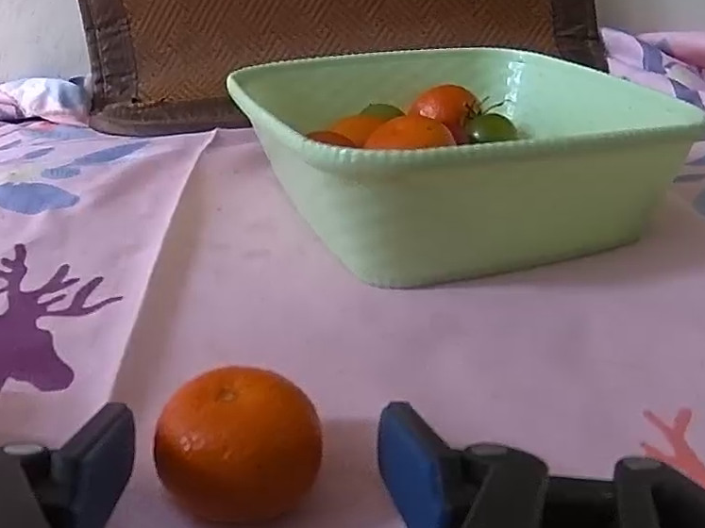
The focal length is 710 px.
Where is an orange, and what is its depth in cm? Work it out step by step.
Location: (240, 437)
Endpoints: (154, 445), (322, 445)
Size in pixels = 322 - 154 = 168 px
True size ~ 3.6 cm
Distance = focal length * true size / size in pixels = 710 * 3.6 / 168 = 15.2 cm
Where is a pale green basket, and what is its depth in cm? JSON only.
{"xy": [601, 151], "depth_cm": 20.7}
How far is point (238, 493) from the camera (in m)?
0.140
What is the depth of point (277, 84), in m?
0.341
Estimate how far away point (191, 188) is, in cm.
32.7
